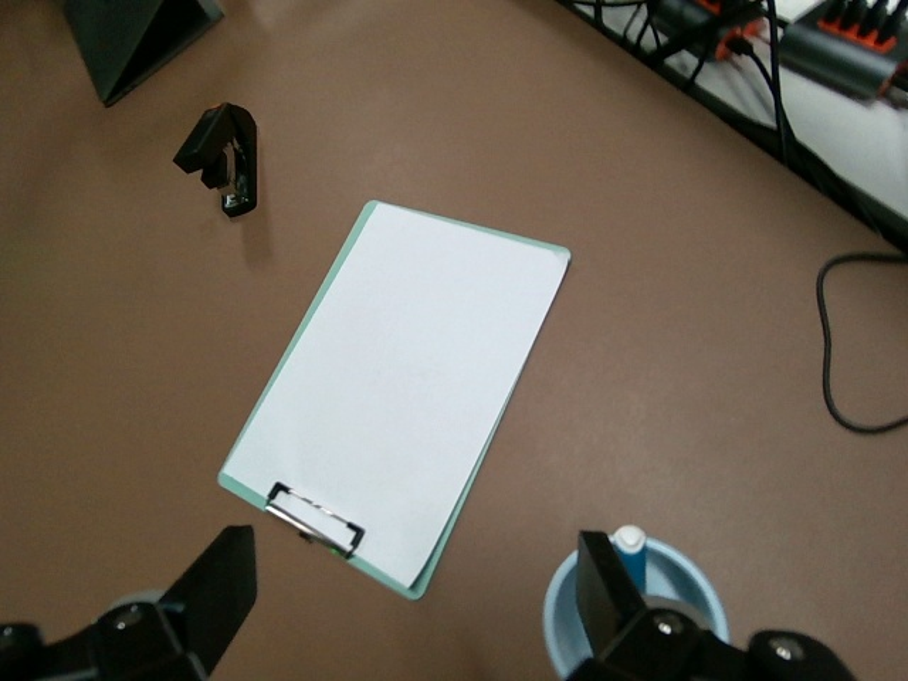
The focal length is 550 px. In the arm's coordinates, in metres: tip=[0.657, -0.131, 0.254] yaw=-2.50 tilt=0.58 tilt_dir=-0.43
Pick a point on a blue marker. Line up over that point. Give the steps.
Blue marker: at (629, 539)
Where the gripper would land: (547, 555)
Gap right in the picture ≈ 0.058 m
Gap up in the picture ≈ 0.004 m
Picture right, in the arm's axes = (cos(yaw), sin(yaw)) = (cos(-2.50), sin(-2.50)) = (-0.801, -0.598)
Picture up, in the arm's axes = (-sin(yaw), cos(yaw)) = (0.598, -0.801)
Move = gap right * picture right + gap up * picture up = 0.058 * (-0.801, -0.598) + 0.004 * (0.598, -0.801) = (-0.044, -0.038) m
New position = tip + move = (0.657, -0.131) + (-0.044, -0.038) = (0.613, -0.169) m
Distance to move = sqrt((-0.044)^2 + (-0.038)^2) = 0.058 m
Lined up before the move (within 0.02 m)? 0.058 >= 0.02, so no
